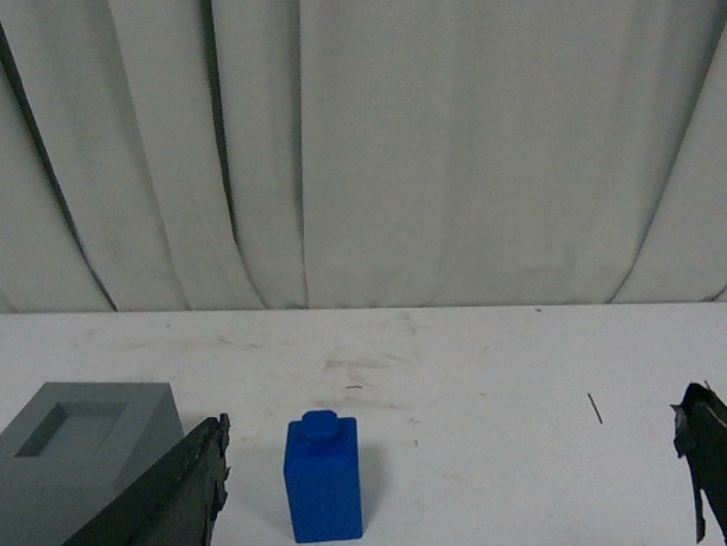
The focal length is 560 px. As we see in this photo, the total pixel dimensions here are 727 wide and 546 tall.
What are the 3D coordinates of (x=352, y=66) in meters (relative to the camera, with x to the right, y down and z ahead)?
(-0.009, -0.168, 0.461)

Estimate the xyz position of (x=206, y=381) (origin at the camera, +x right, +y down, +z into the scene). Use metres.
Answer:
(-0.144, 0.100, 0.515)

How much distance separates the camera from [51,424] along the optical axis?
36.2 centimetres

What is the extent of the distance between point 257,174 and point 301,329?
0.167 metres

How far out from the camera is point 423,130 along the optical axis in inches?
19.42

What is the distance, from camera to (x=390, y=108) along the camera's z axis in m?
0.482

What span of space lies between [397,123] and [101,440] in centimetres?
33.5

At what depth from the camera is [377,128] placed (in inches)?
19.32

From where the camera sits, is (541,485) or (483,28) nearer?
(541,485)

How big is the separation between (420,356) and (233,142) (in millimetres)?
261

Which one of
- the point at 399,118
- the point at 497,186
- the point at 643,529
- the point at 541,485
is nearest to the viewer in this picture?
the point at 643,529

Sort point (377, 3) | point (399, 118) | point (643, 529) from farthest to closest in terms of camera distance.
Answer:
1. point (399, 118)
2. point (377, 3)
3. point (643, 529)

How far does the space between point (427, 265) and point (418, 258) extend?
0.045ft

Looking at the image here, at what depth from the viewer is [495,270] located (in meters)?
0.578

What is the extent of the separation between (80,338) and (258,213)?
235 millimetres

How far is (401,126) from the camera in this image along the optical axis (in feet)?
1.610

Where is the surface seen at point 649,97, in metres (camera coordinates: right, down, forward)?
(0.248, -0.153, 0.477)

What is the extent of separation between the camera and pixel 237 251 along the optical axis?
0.562m

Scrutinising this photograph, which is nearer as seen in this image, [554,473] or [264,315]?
[554,473]

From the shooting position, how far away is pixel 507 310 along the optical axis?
599mm

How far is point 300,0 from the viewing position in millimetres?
431

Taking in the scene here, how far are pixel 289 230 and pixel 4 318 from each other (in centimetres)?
34.4

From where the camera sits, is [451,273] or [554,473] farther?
[451,273]
